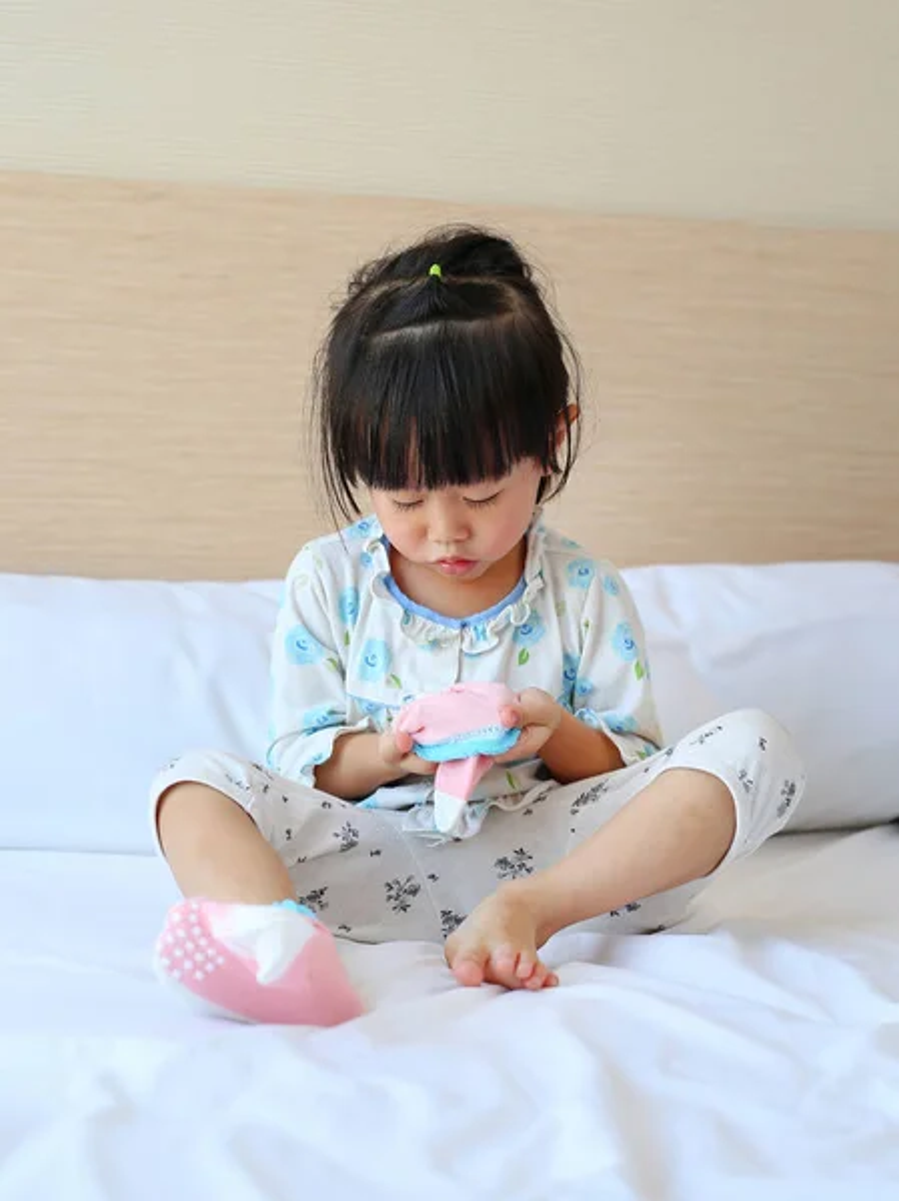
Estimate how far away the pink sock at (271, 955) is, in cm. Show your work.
Opposite edges: (157, 963), (343, 964)
Actual size ≈ 11.1 cm
Size in the image = √((343 − 157)² + (964 − 963)²) = 186 px
Focal length ≈ 1540 px
Distance from the camera = focal length × actual size ÷ size in the image = 1540 × 11.1 ÷ 186 = 91.9 cm
